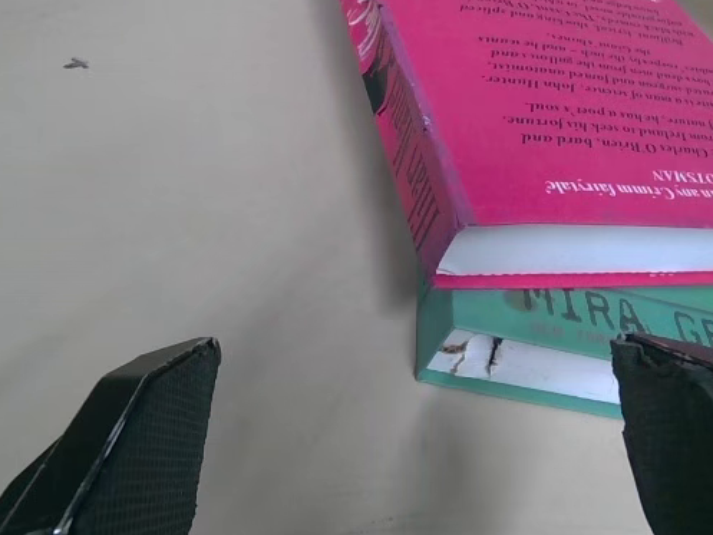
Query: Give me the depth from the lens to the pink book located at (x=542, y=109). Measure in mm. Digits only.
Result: 180
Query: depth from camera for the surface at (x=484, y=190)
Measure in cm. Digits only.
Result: 15.0
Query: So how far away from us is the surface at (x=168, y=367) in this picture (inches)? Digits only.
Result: 3.2
